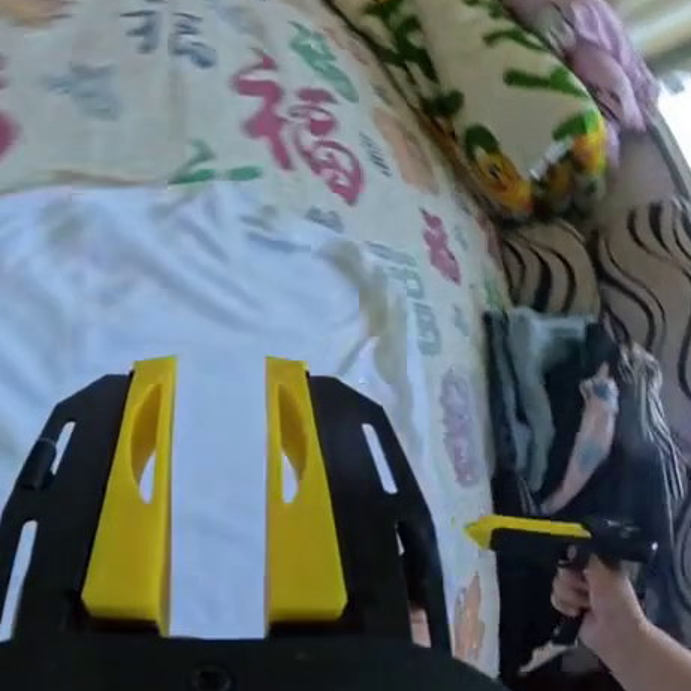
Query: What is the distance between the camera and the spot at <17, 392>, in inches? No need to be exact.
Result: 6 in
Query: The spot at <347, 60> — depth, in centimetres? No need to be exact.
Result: 60 cm
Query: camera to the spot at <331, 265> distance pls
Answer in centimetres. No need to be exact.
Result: 38 cm
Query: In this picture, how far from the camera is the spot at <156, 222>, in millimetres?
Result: 251 mm
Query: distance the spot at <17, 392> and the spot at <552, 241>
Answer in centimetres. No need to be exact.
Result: 95 cm
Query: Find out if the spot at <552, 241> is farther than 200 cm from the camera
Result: No
